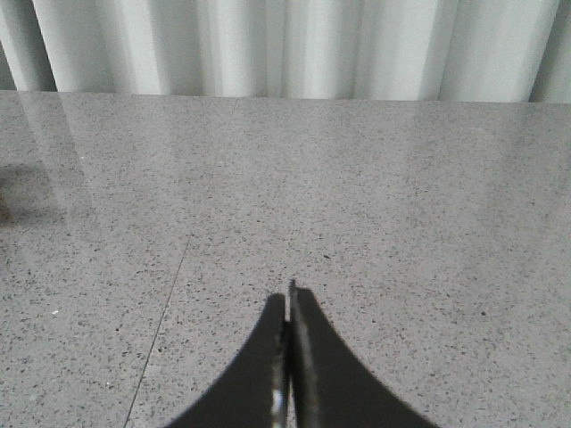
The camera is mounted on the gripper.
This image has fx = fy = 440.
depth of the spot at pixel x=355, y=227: 41 cm
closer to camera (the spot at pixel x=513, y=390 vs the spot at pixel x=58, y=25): the spot at pixel x=513, y=390
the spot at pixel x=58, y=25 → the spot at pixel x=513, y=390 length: 69 cm
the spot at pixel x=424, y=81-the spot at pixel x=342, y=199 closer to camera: the spot at pixel x=342, y=199
